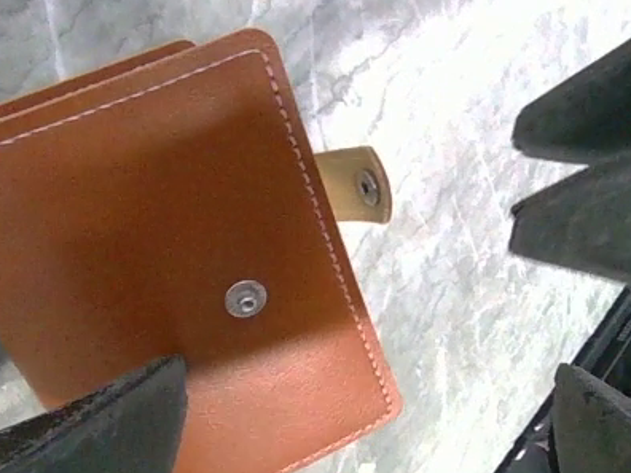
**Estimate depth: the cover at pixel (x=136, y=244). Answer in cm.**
Looks like 14.7 centimeters.

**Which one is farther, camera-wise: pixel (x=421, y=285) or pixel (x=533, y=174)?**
Pixel (x=533, y=174) is the more distant one.

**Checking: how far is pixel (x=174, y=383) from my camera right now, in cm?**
About 14.5 centimeters from the camera.

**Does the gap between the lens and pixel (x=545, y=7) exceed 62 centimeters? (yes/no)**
no

